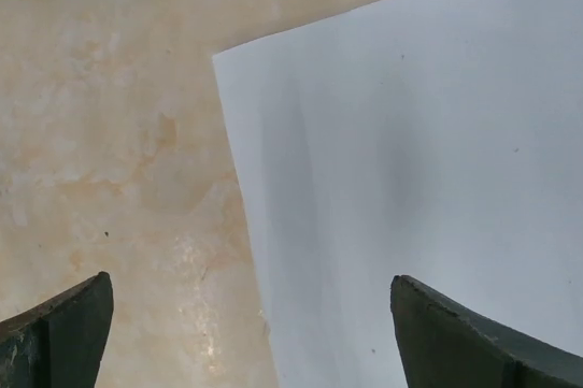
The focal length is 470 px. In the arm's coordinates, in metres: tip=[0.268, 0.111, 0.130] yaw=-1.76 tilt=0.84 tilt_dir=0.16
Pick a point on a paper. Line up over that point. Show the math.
Paper: pixel (466, 127)
Where the gripper would land: (326, 238)
Error right in the image ≈ 0.068 m
Error up in the image ≈ 0.058 m
Image right, in the arm's axes = (cos(yaw), sin(yaw)) = (cos(-1.76), sin(-1.76)) = (-0.188, -0.982)
Image up, in the arm's axes = (-sin(yaw), cos(yaw)) = (0.982, -0.188)
Move = error right × image right + error up × image up = 0.068 × (-0.188, -0.982) + 0.058 × (0.982, -0.188) = (0.044, -0.078) m
New position = tip + move = (0.268, 0.111) + (0.044, -0.078) = (0.312, 0.033) m
Distance to move = √(0.044² + (-0.078)²) = 0.090 m
Lined up before the move (within 0.02 m)? 0.090 ≥ 0.02, so no
